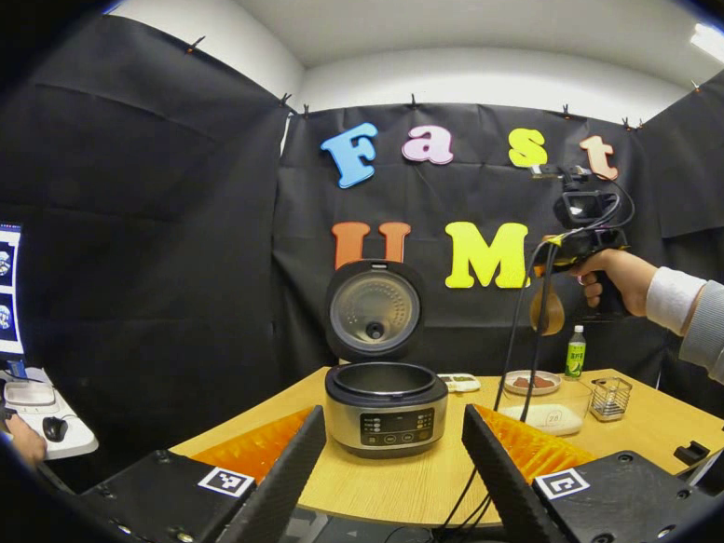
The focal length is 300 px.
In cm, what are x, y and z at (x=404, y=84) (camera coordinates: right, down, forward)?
(19.9, -125.4, 140.8)

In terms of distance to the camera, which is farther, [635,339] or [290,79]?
[290,79]

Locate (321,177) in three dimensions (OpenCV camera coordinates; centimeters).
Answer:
(-19.5, -49.1, 130.4)

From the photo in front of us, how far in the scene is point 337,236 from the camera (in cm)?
125.2

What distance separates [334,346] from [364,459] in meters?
0.289

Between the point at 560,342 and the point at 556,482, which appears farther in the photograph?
the point at 560,342

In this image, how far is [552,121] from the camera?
1074mm

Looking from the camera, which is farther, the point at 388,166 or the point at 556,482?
the point at 388,166

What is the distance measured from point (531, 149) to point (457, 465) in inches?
54.95

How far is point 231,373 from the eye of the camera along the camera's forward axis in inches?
40.20

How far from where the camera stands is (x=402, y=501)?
0.300m

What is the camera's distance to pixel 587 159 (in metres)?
1.004

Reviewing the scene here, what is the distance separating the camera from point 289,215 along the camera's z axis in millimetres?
1270

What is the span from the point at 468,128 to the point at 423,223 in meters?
0.586

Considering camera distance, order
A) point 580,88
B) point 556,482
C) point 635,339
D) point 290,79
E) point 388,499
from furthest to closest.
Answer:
point 290,79
point 580,88
point 635,339
point 388,499
point 556,482

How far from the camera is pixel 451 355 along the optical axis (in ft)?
3.559

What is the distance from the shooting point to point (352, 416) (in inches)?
16.65

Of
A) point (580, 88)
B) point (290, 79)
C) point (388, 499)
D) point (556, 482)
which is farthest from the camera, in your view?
point (290, 79)

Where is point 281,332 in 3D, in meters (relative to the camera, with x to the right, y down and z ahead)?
(-0.353, 0.297, 1.233)

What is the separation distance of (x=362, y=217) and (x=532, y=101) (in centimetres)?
116.2

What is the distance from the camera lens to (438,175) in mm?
1199

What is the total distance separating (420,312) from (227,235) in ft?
2.676

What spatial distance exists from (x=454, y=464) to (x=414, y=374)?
0.232m
